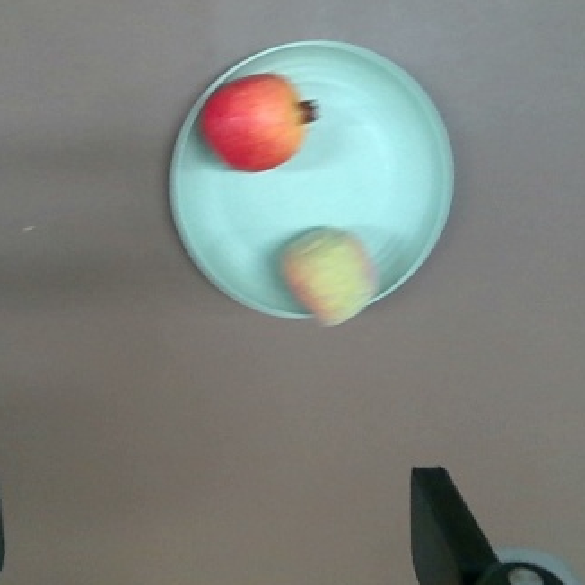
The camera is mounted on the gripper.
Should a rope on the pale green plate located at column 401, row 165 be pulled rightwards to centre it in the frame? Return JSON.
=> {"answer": "no"}
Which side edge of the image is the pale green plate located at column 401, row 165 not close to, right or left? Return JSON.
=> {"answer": "left"}
